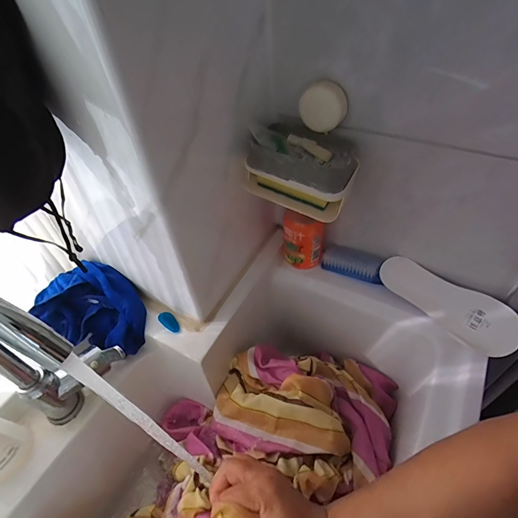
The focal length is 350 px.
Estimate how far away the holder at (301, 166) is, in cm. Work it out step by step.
Endpoints: (246, 147), (350, 188)
Real size ≈ 14.4 cm
Size in the image = √((350 − 246)² + (188 − 147)²) = 112 px
Depth = focal length × real size / size in the image = 350 × 14.4 / 112 = 45.0 cm
